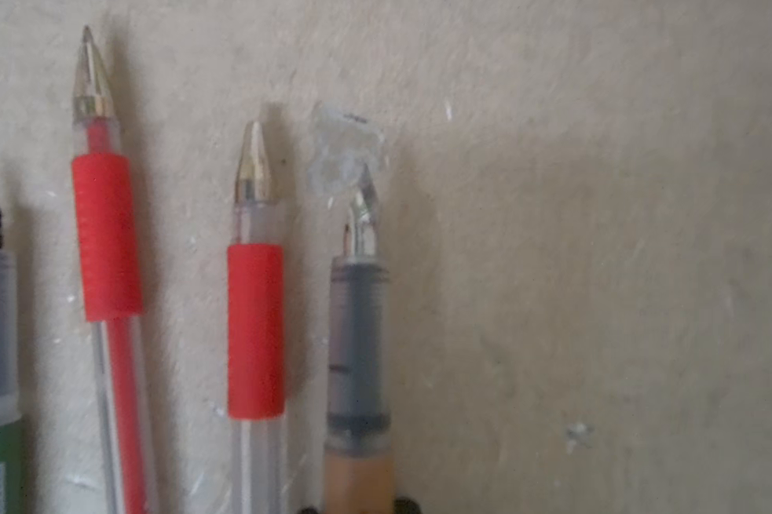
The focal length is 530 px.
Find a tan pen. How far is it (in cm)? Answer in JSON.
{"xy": [360, 462], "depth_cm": 8.5}
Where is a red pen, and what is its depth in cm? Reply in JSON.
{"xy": [104, 180], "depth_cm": 10.0}
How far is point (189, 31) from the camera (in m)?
0.111
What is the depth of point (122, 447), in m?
0.099
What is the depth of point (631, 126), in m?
0.103
